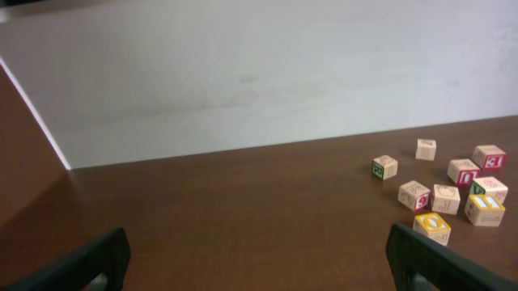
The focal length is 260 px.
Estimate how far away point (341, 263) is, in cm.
34.4
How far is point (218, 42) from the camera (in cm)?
54.5
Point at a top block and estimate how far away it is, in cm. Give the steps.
Pixel: (490, 156)
Edges: (489, 145), (489, 169)
Size in the image = 169 - 145 = 24 px
Physical size ≈ 4.1 cm
Depth = focal length · physical size / size in the image = 260 · 4.1 / 24 = 44.4 cm
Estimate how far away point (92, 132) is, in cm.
65.8
